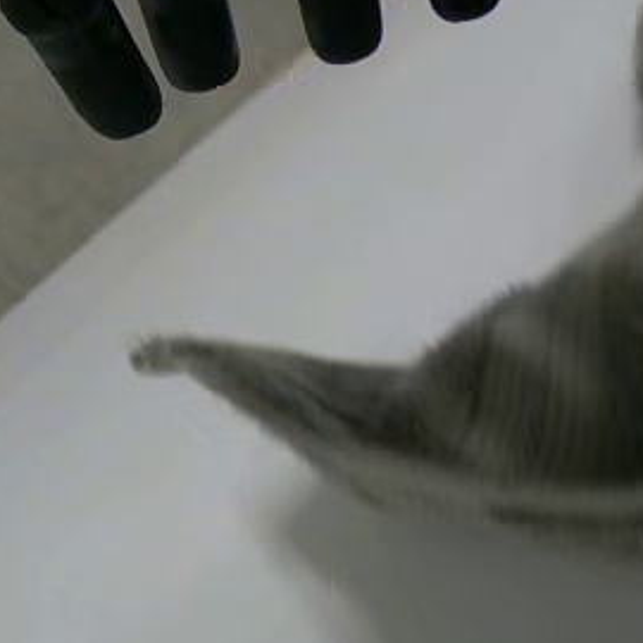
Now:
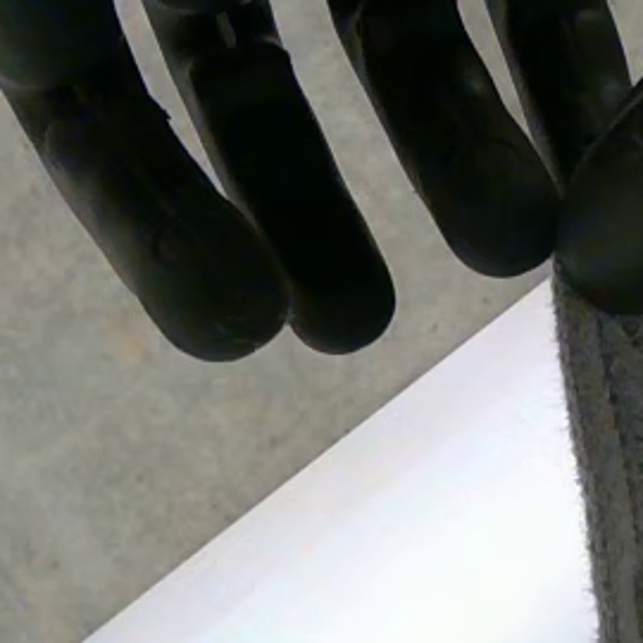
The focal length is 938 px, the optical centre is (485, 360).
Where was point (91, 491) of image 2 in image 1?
out of view
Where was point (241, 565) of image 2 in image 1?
[39, 332]
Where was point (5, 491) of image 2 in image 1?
out of view
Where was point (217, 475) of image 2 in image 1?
out of view
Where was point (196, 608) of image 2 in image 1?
out of view
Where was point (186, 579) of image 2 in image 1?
out of view
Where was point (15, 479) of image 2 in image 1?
out of view
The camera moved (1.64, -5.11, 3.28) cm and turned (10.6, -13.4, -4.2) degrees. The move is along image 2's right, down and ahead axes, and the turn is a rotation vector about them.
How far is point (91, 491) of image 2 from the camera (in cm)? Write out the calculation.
In image 1: out of view, so can't triangulate
Estimated depth ≈ 65.3 cm
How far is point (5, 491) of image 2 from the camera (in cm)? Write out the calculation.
In image 1: out of view, so can't triangulate
Estimated depth ≈ 63.8 cm
